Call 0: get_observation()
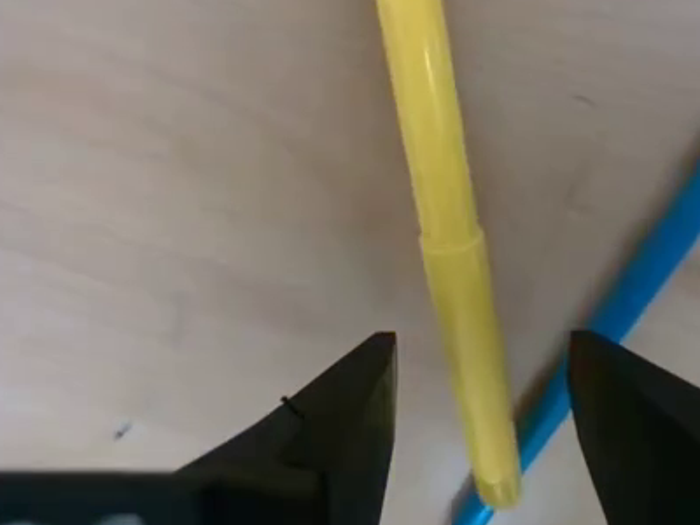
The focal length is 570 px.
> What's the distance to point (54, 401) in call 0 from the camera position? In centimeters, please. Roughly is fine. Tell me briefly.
About 15 cm.
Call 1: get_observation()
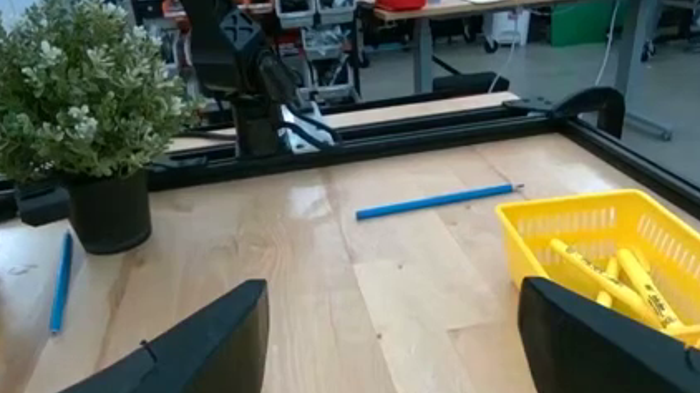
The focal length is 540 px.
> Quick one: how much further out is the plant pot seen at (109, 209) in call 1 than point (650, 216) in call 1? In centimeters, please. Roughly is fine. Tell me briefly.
About 7 cm.
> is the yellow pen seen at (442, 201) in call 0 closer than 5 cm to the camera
no
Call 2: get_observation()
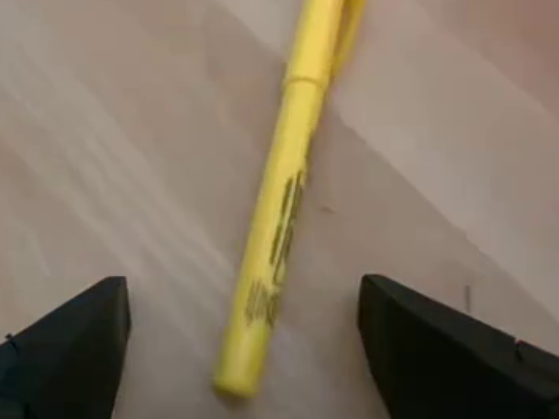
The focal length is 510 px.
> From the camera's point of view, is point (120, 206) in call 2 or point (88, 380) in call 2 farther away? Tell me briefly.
Farther: point (120, 206) in call 2
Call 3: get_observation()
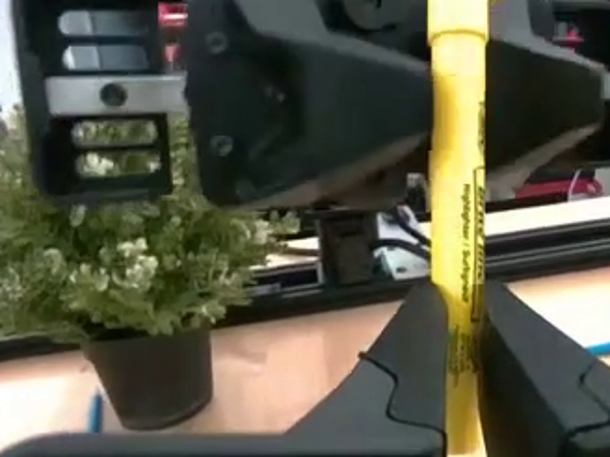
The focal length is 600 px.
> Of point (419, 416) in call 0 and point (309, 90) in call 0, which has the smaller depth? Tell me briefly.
Should be point (309, 90) in call 0.
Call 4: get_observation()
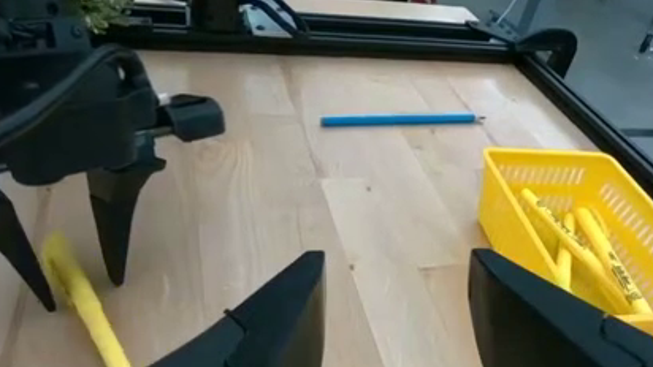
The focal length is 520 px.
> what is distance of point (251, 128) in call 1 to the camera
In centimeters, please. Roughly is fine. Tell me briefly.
About 61 cm from the camera.
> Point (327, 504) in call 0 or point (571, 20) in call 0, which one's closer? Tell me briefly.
Looks like point (327, 504) in call 0.
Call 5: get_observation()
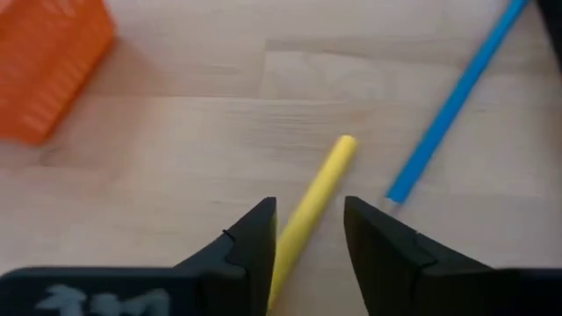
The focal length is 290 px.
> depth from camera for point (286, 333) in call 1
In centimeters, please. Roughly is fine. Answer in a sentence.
I'd estimate 37 cm.
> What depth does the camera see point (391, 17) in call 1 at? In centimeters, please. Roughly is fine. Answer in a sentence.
It's roughly 233 cm from the lens.
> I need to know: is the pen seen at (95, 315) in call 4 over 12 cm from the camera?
yes
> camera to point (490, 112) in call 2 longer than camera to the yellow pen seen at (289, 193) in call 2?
yes
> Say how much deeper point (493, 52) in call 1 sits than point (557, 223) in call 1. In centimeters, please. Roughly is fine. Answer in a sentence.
Point (493, 52) in call 1 is farther by 442 cm.
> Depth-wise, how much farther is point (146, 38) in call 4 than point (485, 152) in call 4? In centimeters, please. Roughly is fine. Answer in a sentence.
Point (146, 38) in call 4 sits 15 cm further back.
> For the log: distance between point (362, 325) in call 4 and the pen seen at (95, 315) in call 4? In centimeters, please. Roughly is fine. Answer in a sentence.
That's roughly 15 cm.
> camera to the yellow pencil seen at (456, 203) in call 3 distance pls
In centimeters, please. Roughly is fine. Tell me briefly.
Looks like 11 cm.
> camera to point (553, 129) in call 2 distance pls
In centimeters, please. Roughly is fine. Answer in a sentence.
It's 14 cm away.
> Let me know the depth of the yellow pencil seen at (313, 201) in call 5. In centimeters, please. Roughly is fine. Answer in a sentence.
That's 13 cm.
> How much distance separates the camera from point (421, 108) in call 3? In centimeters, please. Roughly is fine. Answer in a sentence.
I'd estimate 10 cm.
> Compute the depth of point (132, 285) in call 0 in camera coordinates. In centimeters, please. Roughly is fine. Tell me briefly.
Estimated at 13 cm.
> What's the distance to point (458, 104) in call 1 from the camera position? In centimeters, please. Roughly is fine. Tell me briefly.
Looks like 79 cm.
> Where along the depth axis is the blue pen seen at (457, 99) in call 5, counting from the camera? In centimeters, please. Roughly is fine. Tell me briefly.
About 15 cm from the camera.
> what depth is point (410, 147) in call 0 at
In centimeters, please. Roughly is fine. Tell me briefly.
Roughly 10 cm from the viewpoint.
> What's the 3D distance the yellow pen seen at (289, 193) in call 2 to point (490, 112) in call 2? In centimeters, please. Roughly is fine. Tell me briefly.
Looks like 6 cm.
